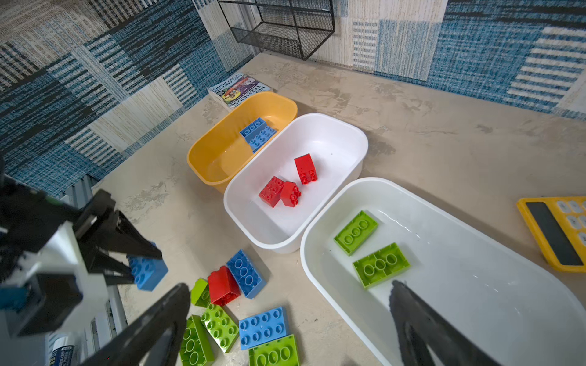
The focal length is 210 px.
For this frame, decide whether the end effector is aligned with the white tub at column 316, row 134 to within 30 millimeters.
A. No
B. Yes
A.
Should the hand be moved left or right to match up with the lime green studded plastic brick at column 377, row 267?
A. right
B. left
A.
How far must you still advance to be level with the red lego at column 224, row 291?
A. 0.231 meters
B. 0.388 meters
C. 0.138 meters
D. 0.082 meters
C.
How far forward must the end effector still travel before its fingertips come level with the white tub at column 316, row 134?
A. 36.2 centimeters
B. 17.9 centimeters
A.
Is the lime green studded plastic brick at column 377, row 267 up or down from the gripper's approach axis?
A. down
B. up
A.
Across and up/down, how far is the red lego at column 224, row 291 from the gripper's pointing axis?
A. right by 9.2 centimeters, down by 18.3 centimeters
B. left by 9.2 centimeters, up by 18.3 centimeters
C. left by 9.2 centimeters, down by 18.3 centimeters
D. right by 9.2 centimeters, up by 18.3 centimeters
C.
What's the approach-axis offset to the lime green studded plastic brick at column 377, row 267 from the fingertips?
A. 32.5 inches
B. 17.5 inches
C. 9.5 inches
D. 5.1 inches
D.
